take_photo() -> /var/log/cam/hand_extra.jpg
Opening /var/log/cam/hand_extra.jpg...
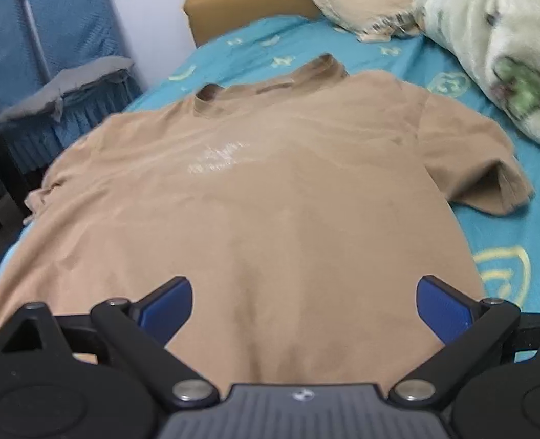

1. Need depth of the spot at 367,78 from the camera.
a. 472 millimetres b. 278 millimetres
a
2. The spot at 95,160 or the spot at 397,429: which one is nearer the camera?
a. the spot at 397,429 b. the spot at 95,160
a
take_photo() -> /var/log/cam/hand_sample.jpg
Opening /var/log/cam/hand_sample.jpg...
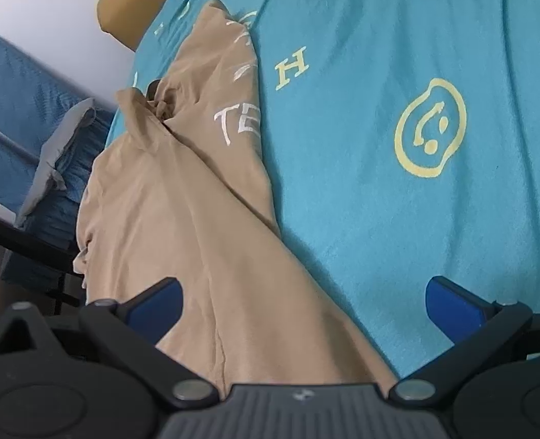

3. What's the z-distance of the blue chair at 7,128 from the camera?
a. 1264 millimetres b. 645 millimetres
a
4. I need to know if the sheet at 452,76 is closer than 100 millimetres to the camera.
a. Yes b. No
b
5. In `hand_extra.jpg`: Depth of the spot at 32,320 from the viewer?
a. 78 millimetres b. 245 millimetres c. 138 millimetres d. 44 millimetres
a
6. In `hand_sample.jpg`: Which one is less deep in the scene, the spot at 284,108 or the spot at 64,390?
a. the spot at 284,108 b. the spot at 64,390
b
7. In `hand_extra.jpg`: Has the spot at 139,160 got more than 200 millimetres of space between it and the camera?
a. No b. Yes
b
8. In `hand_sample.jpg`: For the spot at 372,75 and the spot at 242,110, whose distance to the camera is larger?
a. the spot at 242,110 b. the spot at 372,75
a
